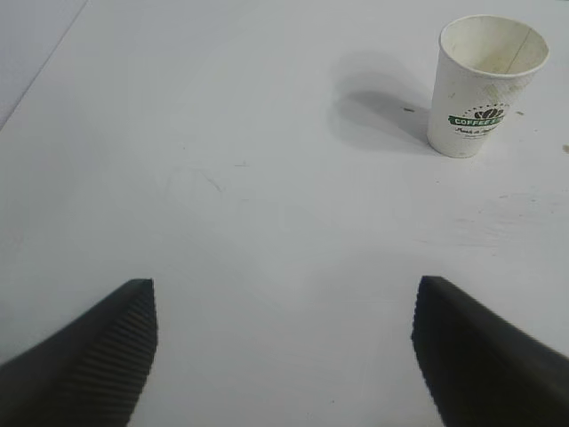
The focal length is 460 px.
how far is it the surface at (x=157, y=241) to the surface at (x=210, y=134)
Estimated: 13.6 cm.
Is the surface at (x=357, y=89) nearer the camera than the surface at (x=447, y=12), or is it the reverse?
The nearer one is the surface at (x=357, y=89).
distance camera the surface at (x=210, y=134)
Its depth is about 48.5 cm.
